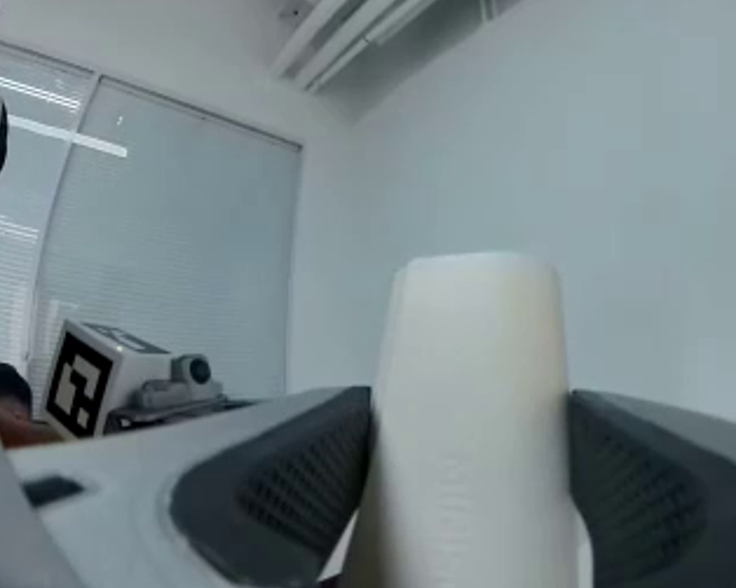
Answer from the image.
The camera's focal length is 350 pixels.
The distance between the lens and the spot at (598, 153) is 77.8 centimeters.
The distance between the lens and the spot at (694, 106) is 54.4 centimeters.
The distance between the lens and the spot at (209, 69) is 156.2 centimeters.
